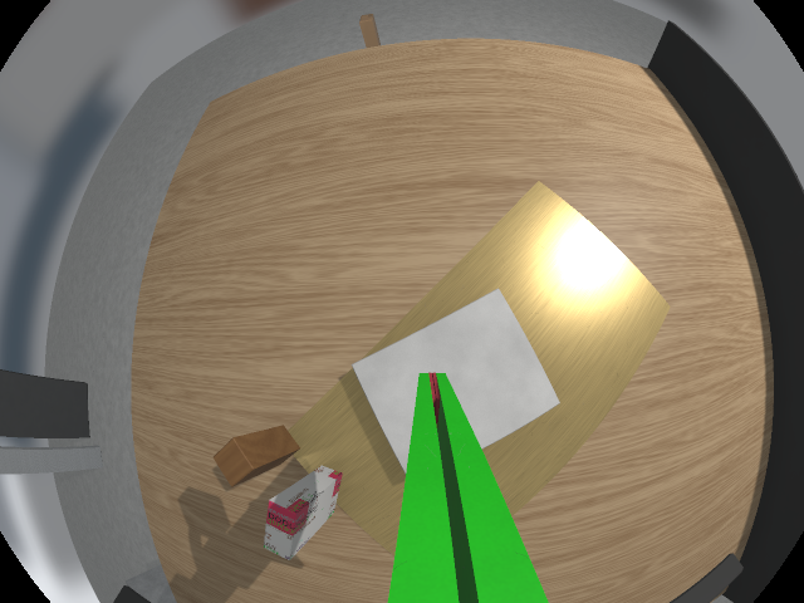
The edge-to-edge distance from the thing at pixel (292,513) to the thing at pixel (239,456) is 2.6 centimetres.
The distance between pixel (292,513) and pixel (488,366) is 18.1 centimetres.
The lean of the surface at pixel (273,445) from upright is 0°.
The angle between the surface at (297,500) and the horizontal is 90°.
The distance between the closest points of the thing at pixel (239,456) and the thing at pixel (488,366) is 9.1 centimetres.
